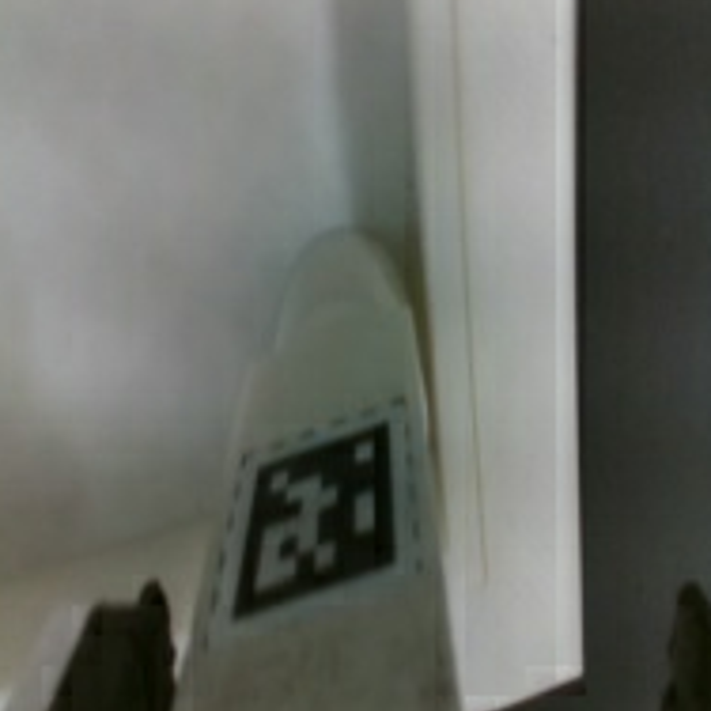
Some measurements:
When point <357, 429> and point <194, 493> are compared by camera distance, the farther is point <194, 493>.
Of point <100, 217> and point <395, 387>, the one farther from the camera is point <100, 217>.
Seen from the camera, point <527, 512> lies at a depth of 4.9 inches.
As the crow flies, point <73, 440> to point <527, 512> is 4.2 inches.
From where the picture was taken, point <73, 440> is about 5.9 inches away.
The segment joining point <100, 217> and point <194, 493> has a length of 1.7 inches.
